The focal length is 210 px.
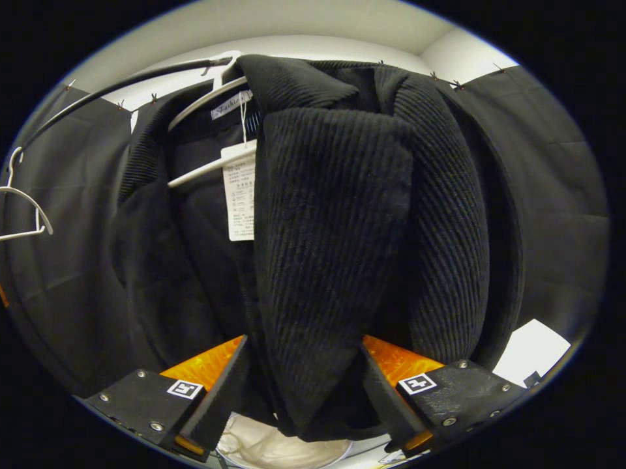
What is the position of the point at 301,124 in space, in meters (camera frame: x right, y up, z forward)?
(-0.004, 0.051, 0.074)

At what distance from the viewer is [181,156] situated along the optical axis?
0.173m

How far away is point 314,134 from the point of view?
0.237 feet

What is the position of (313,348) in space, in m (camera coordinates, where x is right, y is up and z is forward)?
(0.001, -0.063, 0.089)

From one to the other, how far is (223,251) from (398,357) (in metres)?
0.161

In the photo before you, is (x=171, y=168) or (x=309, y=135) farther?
(x=171, y=168)

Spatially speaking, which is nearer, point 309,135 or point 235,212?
point 309,135

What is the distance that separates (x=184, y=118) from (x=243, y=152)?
11.8 centimetres

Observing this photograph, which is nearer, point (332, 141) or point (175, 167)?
point (332, 141)

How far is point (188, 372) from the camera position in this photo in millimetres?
70

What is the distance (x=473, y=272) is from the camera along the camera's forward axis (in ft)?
0.234

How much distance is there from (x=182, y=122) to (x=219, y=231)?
6.02 inches

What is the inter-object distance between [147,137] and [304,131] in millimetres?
184

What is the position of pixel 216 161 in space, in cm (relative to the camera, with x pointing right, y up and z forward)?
(-7.7, 6.8, 14.7)

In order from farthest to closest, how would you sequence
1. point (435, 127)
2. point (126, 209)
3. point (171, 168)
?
point (171, 168)
point (126, 209)
point (435, 127)

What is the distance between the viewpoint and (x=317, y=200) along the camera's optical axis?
0.080 metres

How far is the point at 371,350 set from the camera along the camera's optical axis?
10.3 centimetres

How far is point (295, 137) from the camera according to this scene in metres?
0.077

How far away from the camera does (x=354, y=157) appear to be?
6.9 cm

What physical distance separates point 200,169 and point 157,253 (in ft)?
0.312

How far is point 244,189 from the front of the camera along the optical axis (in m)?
0.147

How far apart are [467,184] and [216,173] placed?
0.178m

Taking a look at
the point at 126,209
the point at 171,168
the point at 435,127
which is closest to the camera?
the point at 435,127
